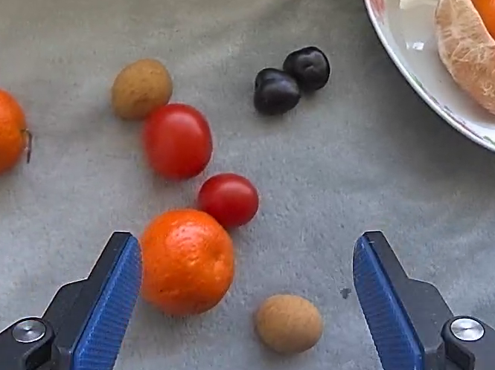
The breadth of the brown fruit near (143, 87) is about 3.0 cm.
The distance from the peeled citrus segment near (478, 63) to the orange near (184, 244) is 21.1 cm.
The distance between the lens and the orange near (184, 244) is 15.8 cm.
